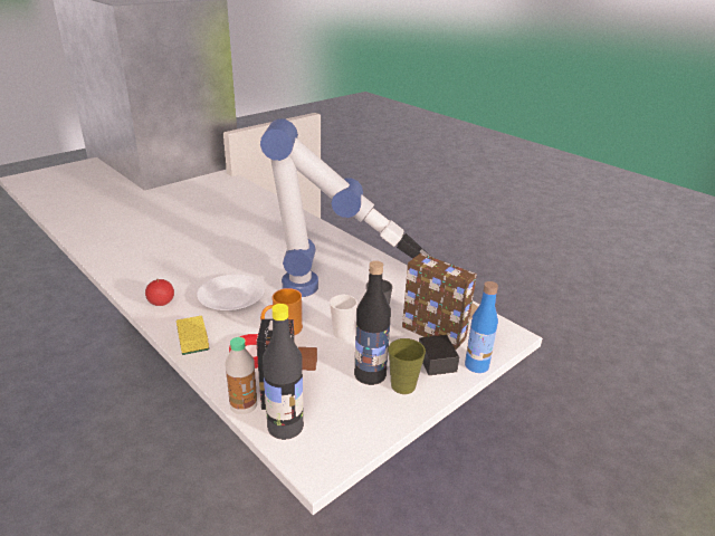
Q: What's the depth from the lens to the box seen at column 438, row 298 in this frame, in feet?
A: 4.6
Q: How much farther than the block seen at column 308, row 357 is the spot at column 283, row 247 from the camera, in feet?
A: 1.7
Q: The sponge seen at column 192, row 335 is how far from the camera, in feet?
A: 4.6
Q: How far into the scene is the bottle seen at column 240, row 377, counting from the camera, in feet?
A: 3.9
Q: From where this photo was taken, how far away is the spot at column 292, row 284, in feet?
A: 5.3
